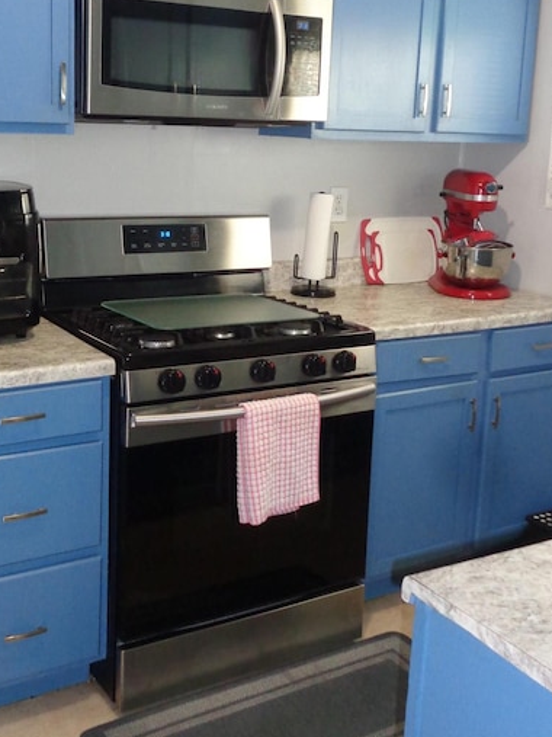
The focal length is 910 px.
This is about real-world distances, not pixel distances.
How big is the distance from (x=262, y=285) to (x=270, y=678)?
120 centimetres

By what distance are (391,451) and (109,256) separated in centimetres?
104

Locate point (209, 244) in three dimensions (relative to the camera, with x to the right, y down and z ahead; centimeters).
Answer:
(-21, -40, 289)

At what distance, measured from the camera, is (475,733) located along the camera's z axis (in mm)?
1256

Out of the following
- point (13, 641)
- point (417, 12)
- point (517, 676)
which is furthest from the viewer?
point (417, 12)

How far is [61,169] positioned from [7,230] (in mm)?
524

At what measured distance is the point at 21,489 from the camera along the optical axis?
2.16 metres

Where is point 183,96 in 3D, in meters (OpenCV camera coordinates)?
(-0.25, -0.75, 2.43)

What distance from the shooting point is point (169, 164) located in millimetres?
2845

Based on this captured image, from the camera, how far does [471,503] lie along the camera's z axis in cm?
310

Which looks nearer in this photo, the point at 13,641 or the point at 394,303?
the point at 13,641

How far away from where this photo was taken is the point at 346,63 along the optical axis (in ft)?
9.14

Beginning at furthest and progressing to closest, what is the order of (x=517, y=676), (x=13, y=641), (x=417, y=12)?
(x=417, y=12) → (x=13, y=641) → (x=517, y=676)

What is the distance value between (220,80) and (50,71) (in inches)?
19.5

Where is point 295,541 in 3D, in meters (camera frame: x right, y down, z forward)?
(0.05, 0.47, 2.57)

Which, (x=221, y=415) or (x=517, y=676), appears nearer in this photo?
(x=517, y=676)

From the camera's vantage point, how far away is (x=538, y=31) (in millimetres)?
3237

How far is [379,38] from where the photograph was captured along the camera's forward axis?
9.32 feet

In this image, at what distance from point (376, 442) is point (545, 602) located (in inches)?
60.3

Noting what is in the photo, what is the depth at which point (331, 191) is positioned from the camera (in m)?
3.22

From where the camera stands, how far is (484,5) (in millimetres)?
3059

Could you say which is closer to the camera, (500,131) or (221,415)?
(221,415)

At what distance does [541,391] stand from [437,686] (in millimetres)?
2017
